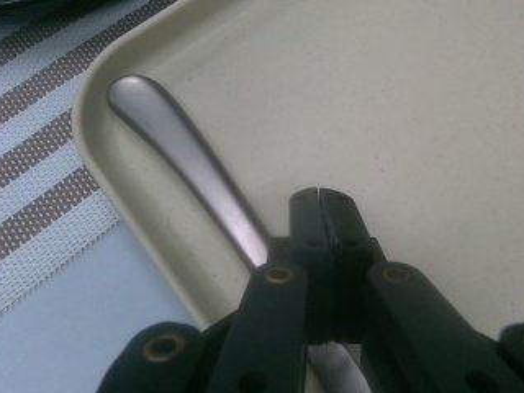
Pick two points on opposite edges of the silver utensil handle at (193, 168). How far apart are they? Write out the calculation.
Physical span ~ 1.4 cm
Endpoints: (181, 179), (212, 152)
Span in pixels = sqrt((212 - 181)**2 + (179 - 152)**2) = 41 px
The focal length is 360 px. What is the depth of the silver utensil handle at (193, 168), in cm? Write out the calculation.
Distance = focal length * physical span / span in pixels = 360 * 1.4 / 41 = 12.3 cm
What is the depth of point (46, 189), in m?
0.12
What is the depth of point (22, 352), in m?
0.11
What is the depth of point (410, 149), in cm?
12.5
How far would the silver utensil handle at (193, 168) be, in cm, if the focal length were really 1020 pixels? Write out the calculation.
Distance = focal length * physical span / span in pixels = 1020 * 1.4 / 41 = 34.8 cm
